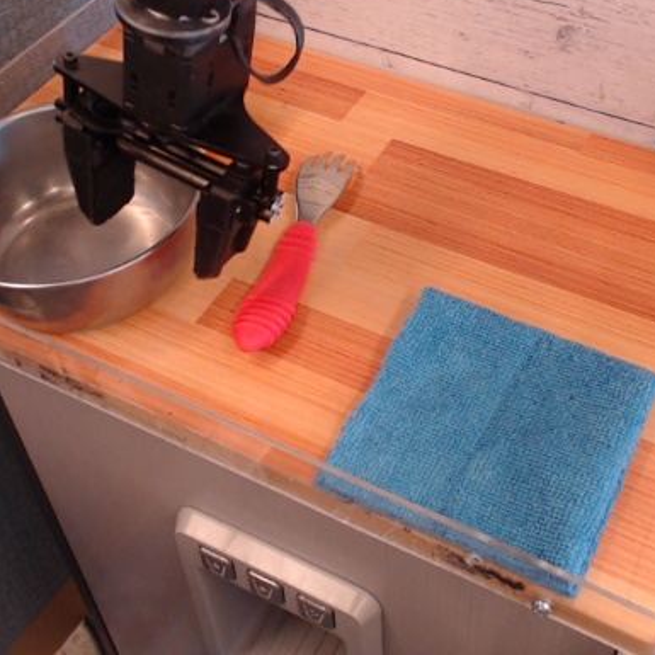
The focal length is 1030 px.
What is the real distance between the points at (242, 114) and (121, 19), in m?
0.062
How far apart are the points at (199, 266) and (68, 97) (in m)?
0.084
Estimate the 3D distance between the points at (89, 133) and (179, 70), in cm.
5.9
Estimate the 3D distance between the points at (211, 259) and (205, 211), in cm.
2.3
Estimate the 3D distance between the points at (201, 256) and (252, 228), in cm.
2.5
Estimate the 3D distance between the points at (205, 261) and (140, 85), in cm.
7.4
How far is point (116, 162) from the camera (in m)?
0.423
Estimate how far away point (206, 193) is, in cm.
38.4
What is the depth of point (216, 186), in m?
0.383
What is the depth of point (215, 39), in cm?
36.9
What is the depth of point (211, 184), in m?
0.388
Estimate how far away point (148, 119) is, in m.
0.381
